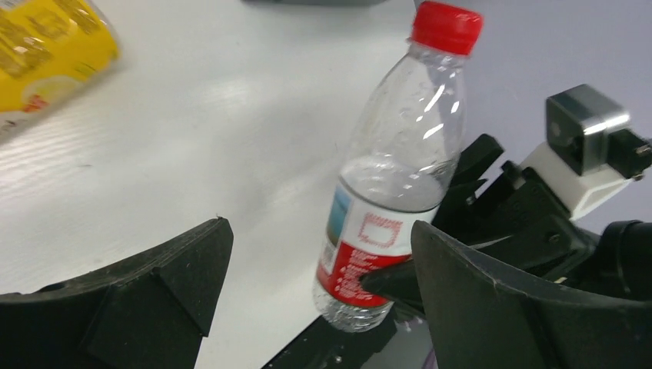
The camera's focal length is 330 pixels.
### Am I to the right of the red-capped bottle at (397,171), meaning I should slide left?
a. Yes
b. No
b

### what's the forward distance to the red-capped bottle at (397,171) from the fingertips along the gripper's axis
a. 0.09 m
b. 0.05 m
c. 0.02 m
b

